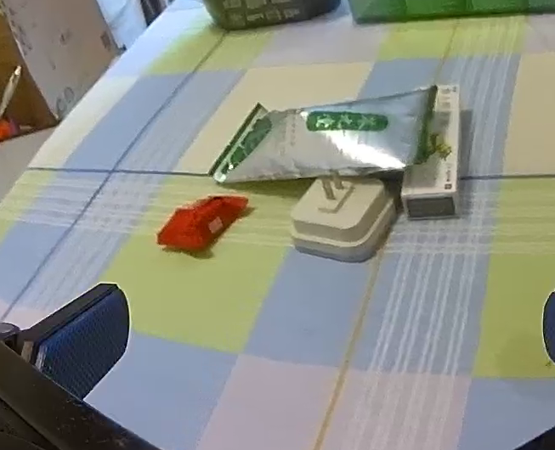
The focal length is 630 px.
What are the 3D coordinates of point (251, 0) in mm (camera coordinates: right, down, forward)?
(-34, -262, 716)

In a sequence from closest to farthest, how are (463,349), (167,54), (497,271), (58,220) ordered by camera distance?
(463,349) → (497,271) → (58,220) → (167,54)

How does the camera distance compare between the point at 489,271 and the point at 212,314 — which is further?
the point at 212,314

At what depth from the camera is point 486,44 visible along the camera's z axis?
585mm

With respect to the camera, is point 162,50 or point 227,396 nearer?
point 227,396

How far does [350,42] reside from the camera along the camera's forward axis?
2.174 ft

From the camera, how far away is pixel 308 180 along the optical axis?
0.517m

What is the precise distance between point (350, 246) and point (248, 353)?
10.0cm

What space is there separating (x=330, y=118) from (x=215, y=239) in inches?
5.07

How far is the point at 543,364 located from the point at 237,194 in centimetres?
29.0

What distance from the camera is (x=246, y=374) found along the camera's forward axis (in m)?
0.392

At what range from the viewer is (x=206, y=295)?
45.4cm

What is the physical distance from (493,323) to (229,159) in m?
0.273

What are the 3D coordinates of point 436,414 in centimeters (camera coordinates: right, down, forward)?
(8.5, 10.6, 33.2)

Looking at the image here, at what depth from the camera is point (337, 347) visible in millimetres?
388

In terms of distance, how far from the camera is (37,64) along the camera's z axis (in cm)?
133.0

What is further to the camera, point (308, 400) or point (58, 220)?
point (58, 220)

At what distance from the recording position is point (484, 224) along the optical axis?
0.424m

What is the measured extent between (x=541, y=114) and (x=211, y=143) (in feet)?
0.990

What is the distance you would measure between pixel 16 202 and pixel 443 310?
44.8cm

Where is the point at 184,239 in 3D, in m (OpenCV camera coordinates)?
(-0.071, 0.012, 0.483)

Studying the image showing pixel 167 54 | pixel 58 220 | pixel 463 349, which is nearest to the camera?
pixel 463 349

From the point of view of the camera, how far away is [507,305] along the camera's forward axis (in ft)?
1.214
